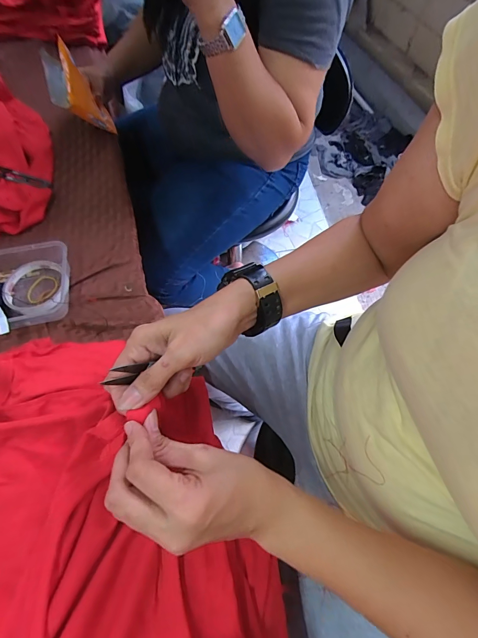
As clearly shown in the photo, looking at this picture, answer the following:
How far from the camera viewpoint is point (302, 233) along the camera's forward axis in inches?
52.08

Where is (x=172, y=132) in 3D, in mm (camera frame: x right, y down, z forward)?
(-136, -379, 679)

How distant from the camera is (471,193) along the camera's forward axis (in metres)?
0.213

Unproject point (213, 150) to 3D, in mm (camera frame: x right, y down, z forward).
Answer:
(-51, -336, 664)

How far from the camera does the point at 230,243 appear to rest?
0.733 metres

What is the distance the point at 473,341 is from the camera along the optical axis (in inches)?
8.21

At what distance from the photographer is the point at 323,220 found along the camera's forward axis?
135.9cm

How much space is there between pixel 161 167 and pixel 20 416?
1.909 ft

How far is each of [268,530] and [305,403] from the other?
9.84 inches

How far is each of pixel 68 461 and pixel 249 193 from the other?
56.3 cm

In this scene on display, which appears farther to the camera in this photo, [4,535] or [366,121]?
[366,121]

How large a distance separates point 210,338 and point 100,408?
0.127m

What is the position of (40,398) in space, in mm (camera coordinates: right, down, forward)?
(-184, 73, 309)

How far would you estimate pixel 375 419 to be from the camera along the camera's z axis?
31.8cm

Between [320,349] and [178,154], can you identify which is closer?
[320,349]

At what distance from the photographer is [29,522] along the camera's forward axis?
28.4 centimetres

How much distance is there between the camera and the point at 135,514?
215 mm

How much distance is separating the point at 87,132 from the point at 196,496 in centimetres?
67.7

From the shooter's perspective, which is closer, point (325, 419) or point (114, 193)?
point (325, 419)

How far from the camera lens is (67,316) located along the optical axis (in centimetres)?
45.5

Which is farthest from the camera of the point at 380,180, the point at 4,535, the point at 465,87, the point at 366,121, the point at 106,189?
the point at 366,121

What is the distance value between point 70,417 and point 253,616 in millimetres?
237

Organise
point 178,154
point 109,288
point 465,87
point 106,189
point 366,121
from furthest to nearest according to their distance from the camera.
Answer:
point 366,121, point 178,154, point 106,189, point 109,288, point 465,87
